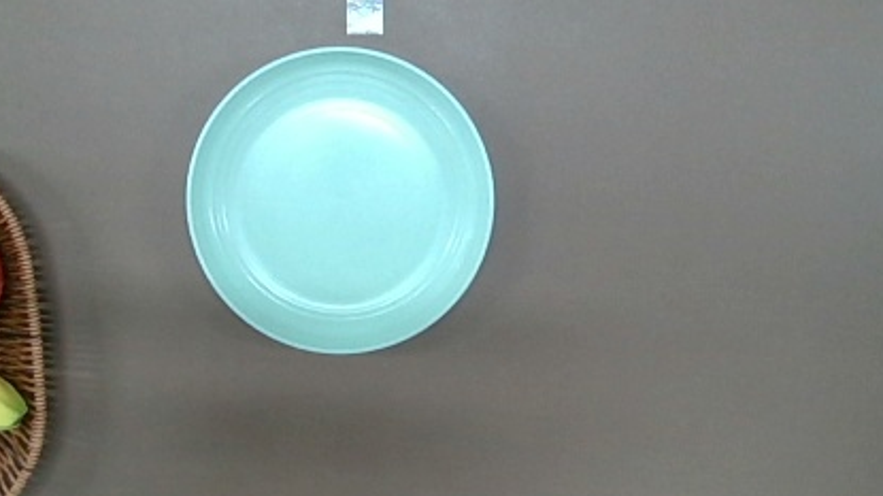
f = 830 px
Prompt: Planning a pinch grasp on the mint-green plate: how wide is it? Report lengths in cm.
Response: about 19.6 cm

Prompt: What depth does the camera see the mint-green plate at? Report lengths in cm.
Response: about 54.8 cm

